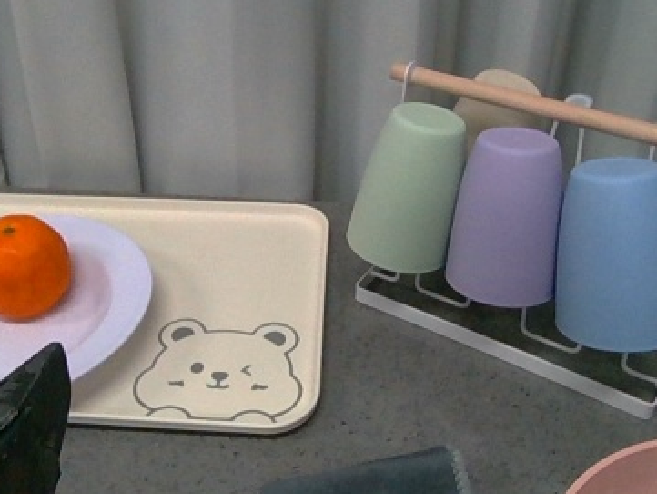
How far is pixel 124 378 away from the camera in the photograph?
0.51m

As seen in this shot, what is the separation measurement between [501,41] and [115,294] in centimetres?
40.3

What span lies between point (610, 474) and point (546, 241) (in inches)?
6.89

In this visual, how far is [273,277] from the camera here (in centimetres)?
61.2

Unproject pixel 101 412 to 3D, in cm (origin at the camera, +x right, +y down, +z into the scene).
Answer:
(-15.0, 10.9, 47.9)

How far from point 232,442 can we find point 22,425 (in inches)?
15.69

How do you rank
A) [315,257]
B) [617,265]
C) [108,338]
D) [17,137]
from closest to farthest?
[617,265] < [108,338] < [315,257] < [17,137]

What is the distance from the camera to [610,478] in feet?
1.12

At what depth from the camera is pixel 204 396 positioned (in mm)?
496

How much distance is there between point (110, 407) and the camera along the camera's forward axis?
484 millimetres

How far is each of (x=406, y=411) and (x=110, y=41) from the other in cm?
41.2

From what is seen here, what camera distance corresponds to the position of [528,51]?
64.0cm

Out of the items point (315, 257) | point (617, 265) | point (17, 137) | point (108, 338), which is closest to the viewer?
point (617, 265)

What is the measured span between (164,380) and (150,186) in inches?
11.32

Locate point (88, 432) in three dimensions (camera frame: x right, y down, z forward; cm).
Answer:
(-15.6, 12.0, 46.9)

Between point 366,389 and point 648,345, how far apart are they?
0.18 metres

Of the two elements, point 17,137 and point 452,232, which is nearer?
point 452,232

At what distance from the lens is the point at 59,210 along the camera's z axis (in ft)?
2.28

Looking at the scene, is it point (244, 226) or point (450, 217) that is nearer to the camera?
point (450, 217)

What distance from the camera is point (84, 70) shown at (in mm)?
647

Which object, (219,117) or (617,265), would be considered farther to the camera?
(219,117)

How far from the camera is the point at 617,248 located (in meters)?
0.44

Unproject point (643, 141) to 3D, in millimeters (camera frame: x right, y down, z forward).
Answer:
(203, -69, 473)
